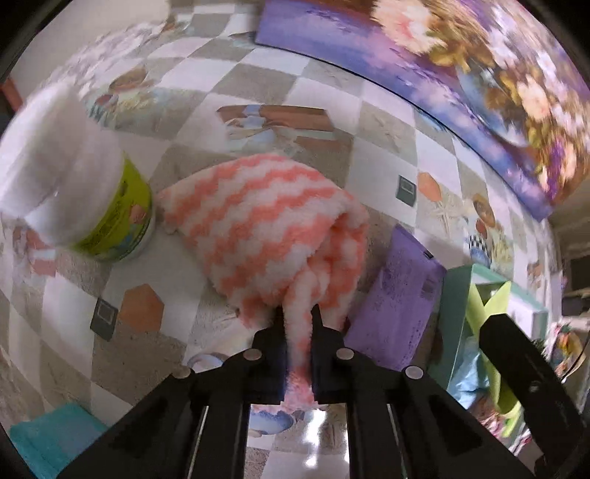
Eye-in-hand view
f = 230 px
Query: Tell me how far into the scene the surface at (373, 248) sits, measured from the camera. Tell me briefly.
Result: The camera depth at the surface at (373, 248) is 147 mm.
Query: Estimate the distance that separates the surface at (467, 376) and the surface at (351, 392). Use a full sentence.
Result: The surface at (467, 376) and the surface at (351, 392) are 139 mm apart.
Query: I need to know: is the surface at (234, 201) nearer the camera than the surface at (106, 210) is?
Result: no
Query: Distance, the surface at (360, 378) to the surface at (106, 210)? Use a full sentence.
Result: The 3D distance between the surface at (360, 378) and the surface at (106, 210) comes to 113 mm.
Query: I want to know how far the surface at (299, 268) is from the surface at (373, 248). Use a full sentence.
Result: The vector from the surface at (299, 268) to the surface at (373, 248) has a length of 71 mm.
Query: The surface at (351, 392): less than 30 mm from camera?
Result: no
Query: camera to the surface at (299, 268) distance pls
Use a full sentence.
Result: In camera coordinates, the surface at (299, 268) has a depth of 99 mm.
